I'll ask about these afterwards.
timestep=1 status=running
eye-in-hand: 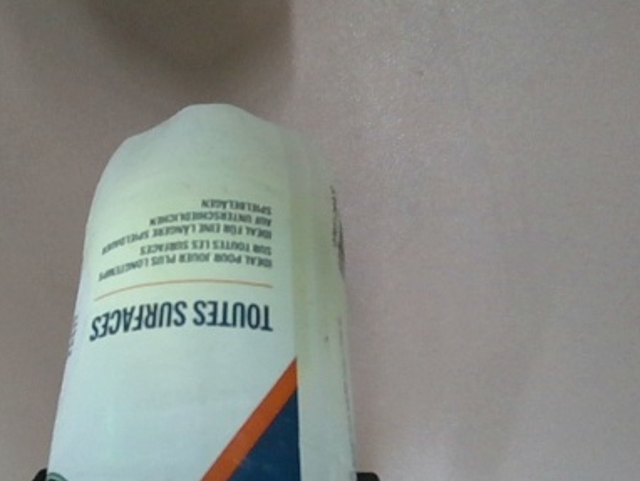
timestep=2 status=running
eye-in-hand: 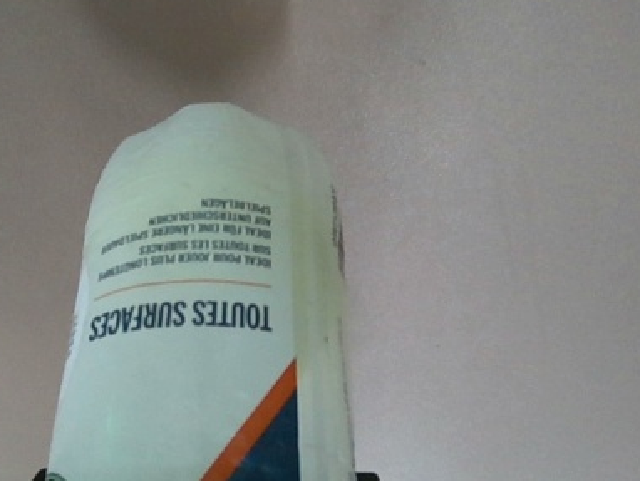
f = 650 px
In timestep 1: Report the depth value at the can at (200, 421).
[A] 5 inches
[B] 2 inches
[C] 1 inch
[A] 5 inches
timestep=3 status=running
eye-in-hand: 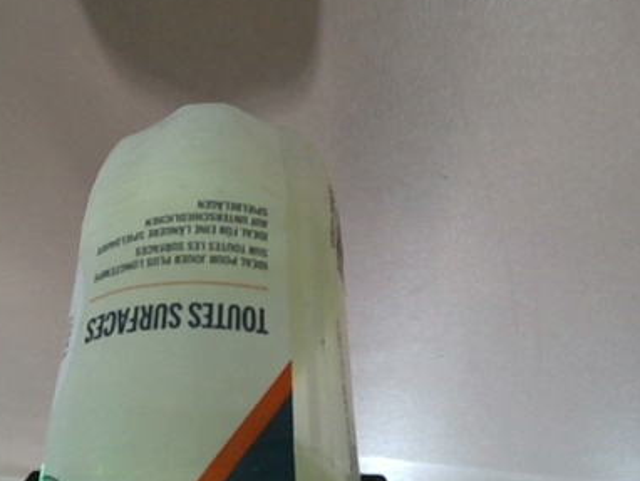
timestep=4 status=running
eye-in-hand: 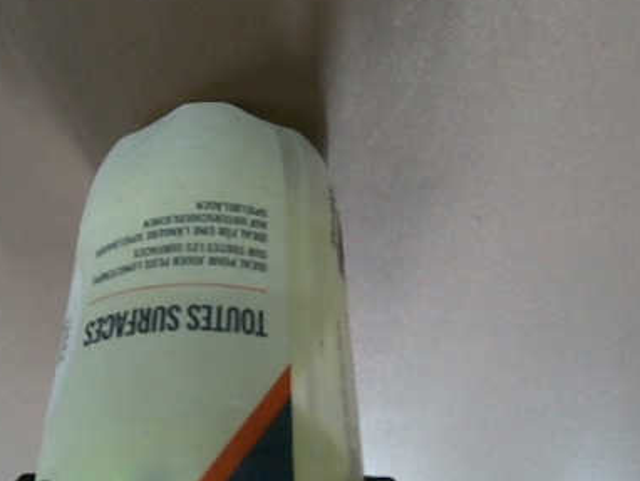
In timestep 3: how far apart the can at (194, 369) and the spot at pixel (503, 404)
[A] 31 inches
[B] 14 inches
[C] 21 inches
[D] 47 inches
[B] 14 inches
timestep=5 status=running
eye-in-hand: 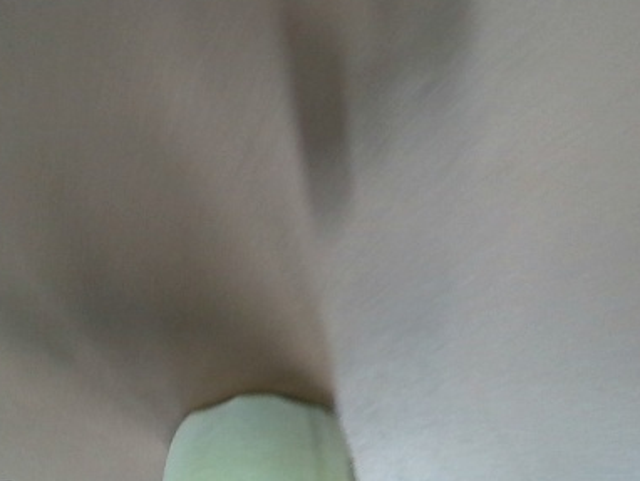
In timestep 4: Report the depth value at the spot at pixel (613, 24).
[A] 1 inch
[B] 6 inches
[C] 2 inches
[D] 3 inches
[B] 6 inches
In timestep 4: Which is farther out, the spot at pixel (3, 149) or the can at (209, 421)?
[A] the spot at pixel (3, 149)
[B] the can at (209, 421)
[A] the spot at pixel (3, 149)
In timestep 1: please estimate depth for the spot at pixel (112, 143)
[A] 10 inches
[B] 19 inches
[A] 10 inches
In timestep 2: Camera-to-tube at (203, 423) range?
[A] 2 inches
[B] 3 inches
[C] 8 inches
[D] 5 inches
[D] 5 inches
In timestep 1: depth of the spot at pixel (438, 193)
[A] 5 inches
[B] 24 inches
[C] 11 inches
[C] 11 inches
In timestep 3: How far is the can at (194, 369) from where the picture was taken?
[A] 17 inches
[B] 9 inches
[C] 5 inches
[C] 5 inches
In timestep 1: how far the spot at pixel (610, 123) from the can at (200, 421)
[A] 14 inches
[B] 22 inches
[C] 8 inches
[C] 8 inches
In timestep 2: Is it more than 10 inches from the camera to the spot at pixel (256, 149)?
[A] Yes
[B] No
[B] No
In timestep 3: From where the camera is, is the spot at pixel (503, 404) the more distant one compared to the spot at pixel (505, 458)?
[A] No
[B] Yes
[A] No
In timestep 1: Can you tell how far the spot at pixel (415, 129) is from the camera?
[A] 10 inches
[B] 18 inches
[A] 10 inches
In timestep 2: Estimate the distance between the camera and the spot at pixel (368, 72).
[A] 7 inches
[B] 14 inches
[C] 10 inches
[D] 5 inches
[C] 10 inches
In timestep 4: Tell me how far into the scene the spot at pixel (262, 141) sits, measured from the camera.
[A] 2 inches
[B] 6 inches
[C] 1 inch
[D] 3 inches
[B] 6 inches
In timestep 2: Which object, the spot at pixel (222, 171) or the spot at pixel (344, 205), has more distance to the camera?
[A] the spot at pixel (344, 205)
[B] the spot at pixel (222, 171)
[A] the spot at pixel (344, 205)
